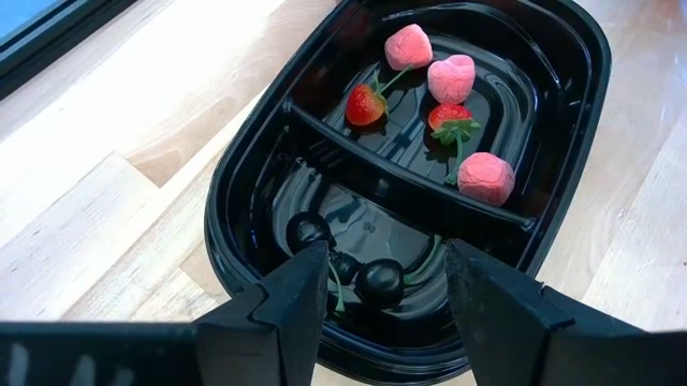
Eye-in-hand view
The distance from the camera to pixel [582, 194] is 21.1 centimetres.
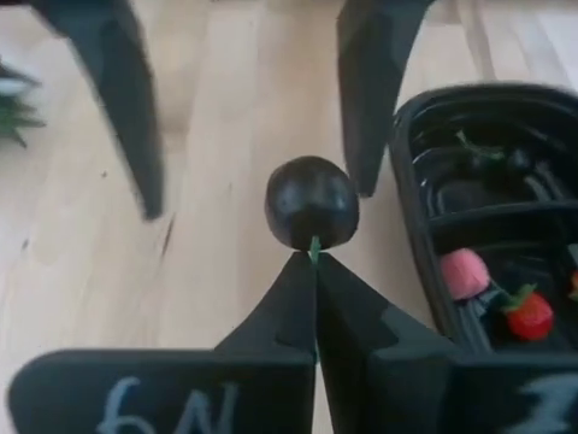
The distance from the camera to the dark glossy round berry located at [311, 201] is 10.2 centimetres.
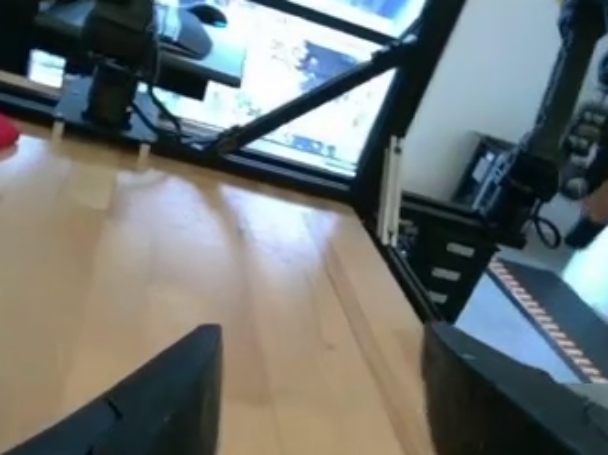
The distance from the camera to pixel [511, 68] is 321.0 centimetres.
